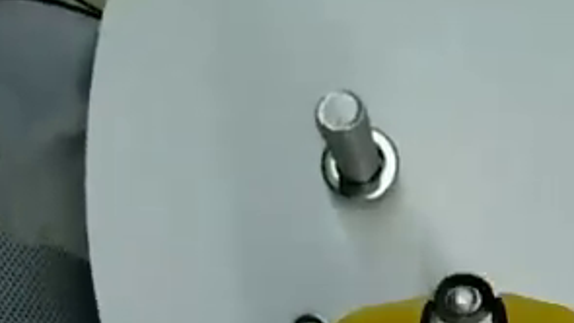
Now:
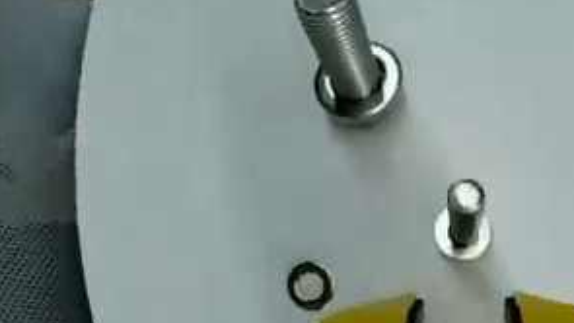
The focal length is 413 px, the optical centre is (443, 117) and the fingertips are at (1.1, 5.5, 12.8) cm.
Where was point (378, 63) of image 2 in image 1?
[378, 151]
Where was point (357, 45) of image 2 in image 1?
[363, 143]
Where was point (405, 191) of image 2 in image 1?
[399, 266]
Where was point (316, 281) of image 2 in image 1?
out of view
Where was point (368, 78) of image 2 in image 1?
[370, 166]
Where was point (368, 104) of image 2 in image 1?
[368, 187]
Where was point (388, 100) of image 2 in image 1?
[385, 187]
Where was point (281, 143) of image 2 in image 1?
[286, 208]
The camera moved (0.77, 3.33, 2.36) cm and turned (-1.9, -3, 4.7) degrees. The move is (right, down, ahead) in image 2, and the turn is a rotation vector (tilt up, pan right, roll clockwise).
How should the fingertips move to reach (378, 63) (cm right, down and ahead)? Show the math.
Match in image 1: (378, 151)
Lens distortion: small
With the camera's turn undone = (378, 151) rotated by (1.9, 3, -4.7) degrees = (403, 141)
Disparity in y = 141 − 63 = 78 px
Pixels from centre = 141 − 117 = 24 px
Depth = (focal length × move down − pixels from centre × move ahead) / disparity = (413 × 3.33 − 24 × 2.36) / 78 = (1375.29 − 56.64) / 78 = 1318.65 / 78 = 16.9 cm
Right of the camera = (x − centre x) × depth / focal length = (378 − 443) × 16.9 / 413 = -2.7 cm
Down from the camera = (y − centre y) × depth / focal length = (63 − 117) × 16.9 / 413 = -2.2 cm
From the fingertips = (right, down, depth) − fingertips = (-2.7, -2.2, 16.9) − (1.1, 5.5, 12.8) = (-3.8, -7.7, 4.1) cm
Between the fingers? no
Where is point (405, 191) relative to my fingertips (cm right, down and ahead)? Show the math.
Match in image 1: (399, 266)
Lens distortion: too large to triangulate
Estimated depth ≈ 16.1 cm
Right of the camera = (x − centre x) × depth / focal length = (405 − 443) × 16.1 / 413 = -1.5 cm
Down from the camera = (y − centre y) × depth / focal length = (191 − 117) × 16.1 / 413 = 2.9 cm
From the fingertips = (right, down, depth) − fingertips = (-1.5, 2.9, 16.1) − (1.1, 5.5, 12.8) = (-2.6, -2.6, 3.3) cm
Between the fingers? no
